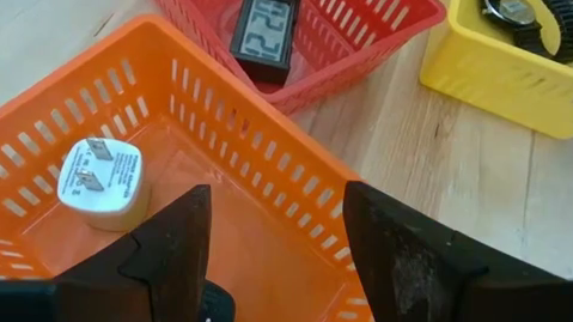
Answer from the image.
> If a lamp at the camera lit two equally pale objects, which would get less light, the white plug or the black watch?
the black watch
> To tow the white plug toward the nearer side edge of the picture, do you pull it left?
yes
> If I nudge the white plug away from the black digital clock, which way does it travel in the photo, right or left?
left
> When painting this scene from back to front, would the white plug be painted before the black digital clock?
no
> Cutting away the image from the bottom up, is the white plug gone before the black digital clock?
yes
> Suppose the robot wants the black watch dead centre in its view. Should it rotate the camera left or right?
right
